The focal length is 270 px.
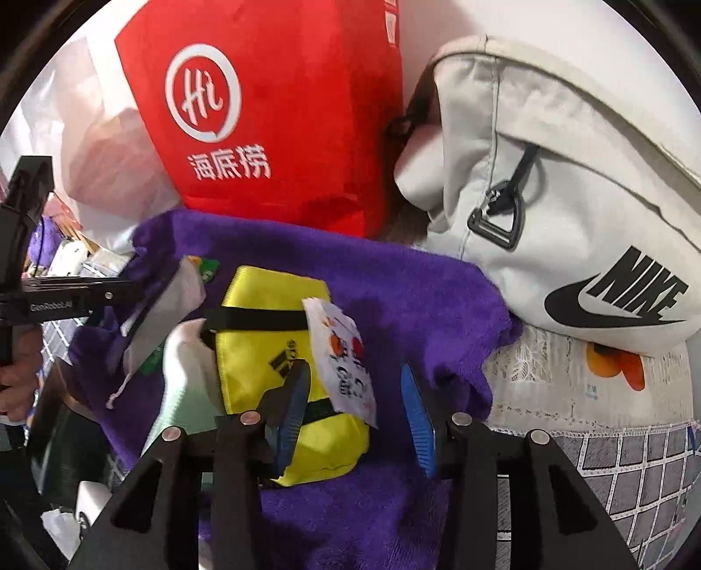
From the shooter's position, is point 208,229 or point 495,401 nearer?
point 495,401

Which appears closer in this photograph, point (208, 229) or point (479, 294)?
point (479, 294)

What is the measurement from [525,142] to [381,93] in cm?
10.4

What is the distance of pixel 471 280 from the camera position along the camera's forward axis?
154mm

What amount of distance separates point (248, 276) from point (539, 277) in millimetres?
165

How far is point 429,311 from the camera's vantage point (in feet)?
0.53

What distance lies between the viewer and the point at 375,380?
157mm

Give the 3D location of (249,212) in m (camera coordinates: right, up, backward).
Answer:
(-0.094, 0.076, -0.217)

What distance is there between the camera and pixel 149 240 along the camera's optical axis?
23.2 centimetres

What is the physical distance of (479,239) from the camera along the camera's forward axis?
150 mm

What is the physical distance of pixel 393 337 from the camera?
16.8 centimetres

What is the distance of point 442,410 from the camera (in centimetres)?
8.1

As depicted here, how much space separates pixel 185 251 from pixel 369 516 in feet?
0.95

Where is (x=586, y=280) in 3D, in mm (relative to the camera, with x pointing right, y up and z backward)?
(137, 11, -117)

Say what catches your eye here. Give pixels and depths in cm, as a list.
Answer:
- small printed sachet (346,355): 12.8 cm
- yellow pouch (272,351): 12.1 cm
- white Nike bag (570,197): 10.3 cm

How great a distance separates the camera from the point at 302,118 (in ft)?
0.44

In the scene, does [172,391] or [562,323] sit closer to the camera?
[172,391]

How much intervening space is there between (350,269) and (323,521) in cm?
16.5
